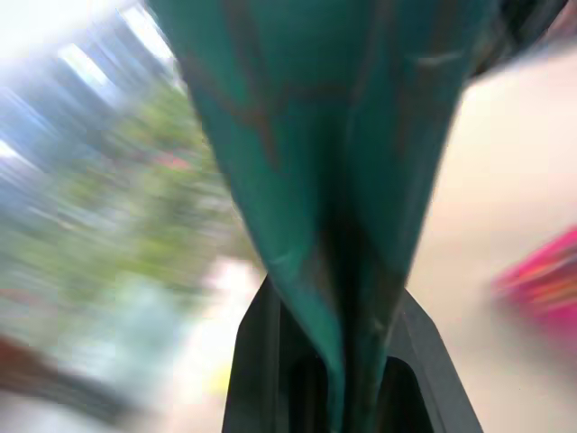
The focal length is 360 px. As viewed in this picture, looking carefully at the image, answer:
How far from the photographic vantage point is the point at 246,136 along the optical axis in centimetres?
5.3

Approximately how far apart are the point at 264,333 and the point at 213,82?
0.142 feet

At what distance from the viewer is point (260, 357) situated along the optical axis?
0.062 metres

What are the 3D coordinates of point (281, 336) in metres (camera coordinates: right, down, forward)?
(-0.001, 0.021, 0.063)

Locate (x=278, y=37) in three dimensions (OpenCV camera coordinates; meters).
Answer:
(-0.002, -0.026, 0.050)

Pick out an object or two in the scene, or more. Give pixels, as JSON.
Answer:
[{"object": "book", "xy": [334, 136]}]

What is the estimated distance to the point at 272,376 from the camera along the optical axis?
59mm

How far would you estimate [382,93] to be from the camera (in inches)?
2.12

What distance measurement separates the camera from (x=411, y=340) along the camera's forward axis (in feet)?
0.213

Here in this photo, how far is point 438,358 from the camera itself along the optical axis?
6.4 centimetres

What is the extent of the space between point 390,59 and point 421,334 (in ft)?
0.160

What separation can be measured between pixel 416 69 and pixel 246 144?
1.03 inches

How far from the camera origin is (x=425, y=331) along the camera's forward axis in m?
0.068

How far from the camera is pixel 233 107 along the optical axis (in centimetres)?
5.1
